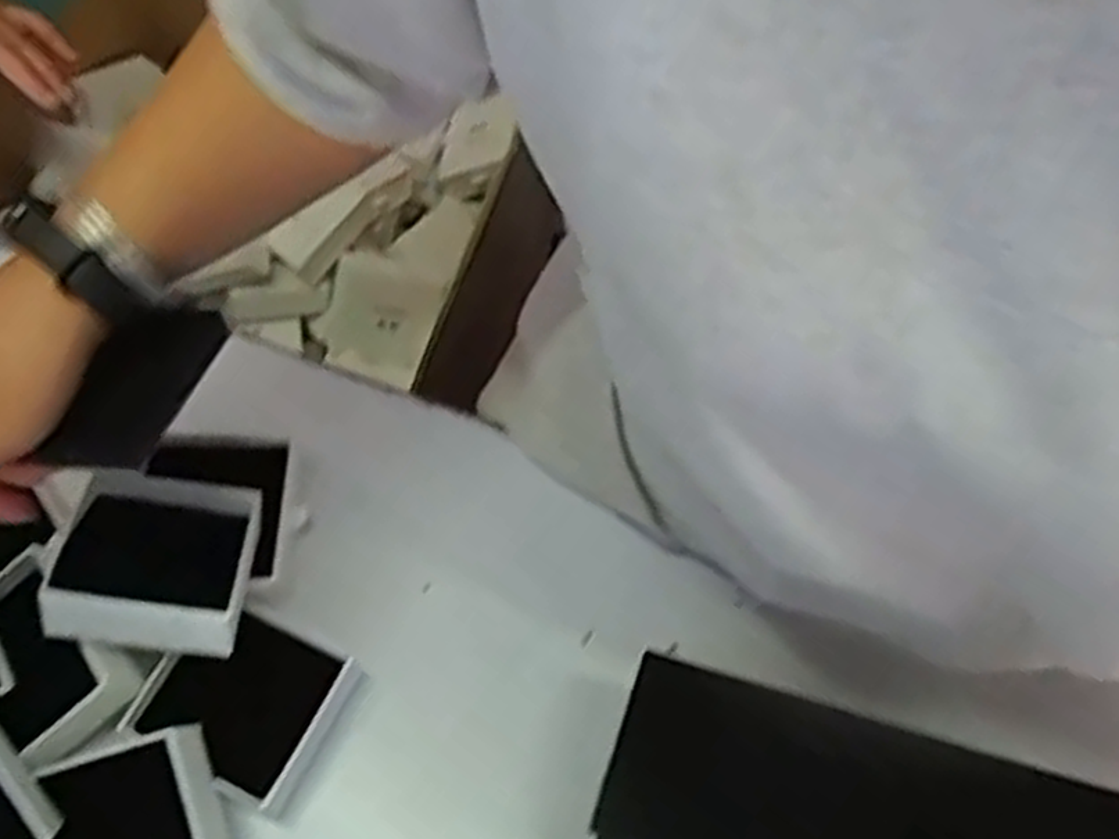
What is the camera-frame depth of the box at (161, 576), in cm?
53.3
